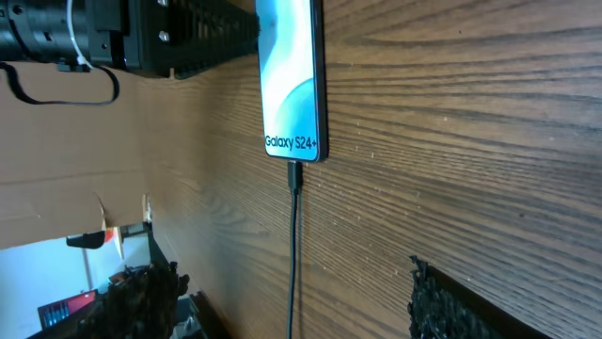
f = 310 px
- In gripper coordinates, how is the phone offset from the fingertips?
- Left 5 mm, then up 68 mm, then forward 162 mm.
